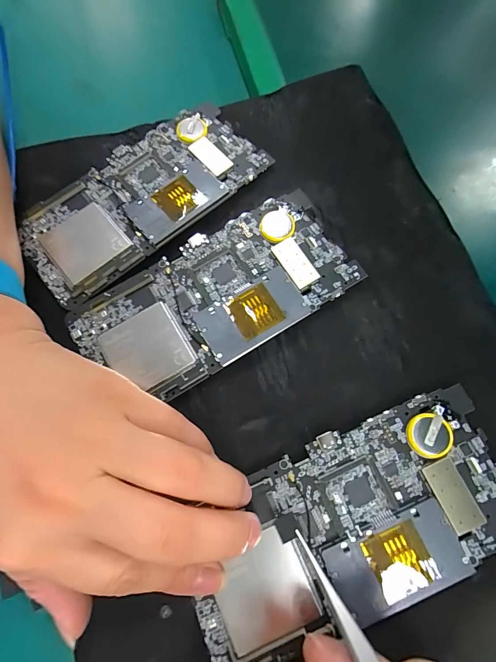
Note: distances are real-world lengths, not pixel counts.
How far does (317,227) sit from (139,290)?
0.11 meters

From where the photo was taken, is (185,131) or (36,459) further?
(185,131)

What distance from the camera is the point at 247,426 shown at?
176 millimetres

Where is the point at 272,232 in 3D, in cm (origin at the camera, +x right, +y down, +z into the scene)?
(1.4, -5.8, 19.5)

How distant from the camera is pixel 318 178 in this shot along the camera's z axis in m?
0.21

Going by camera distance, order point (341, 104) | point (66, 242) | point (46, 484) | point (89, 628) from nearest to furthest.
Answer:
1. point (46, 484)
2. point (89, 628)
3. point (66, 242)
4. point (341, 104)

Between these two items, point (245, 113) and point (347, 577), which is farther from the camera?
point (245, 113)

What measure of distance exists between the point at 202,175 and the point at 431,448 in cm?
19.5

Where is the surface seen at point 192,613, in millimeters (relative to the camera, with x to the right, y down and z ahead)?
(-25, 127, 151)

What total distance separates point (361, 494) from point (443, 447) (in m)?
0.04

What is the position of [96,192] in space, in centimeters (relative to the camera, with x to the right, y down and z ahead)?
(-9.4, -8.6, 20.8)

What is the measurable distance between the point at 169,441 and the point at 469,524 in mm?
135

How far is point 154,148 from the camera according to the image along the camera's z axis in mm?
217

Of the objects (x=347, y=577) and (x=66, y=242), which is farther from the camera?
(x=66, y=242)

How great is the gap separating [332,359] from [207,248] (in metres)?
0.10

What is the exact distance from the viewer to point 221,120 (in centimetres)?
22.1

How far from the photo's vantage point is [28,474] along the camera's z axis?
10.9cm

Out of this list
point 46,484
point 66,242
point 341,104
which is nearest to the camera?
point 46,484

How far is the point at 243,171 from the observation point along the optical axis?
0.21 metres

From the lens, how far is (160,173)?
0.693 ft

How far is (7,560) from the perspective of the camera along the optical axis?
4.22 inches

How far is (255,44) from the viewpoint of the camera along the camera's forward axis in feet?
0.86

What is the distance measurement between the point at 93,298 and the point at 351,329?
0.14 metres
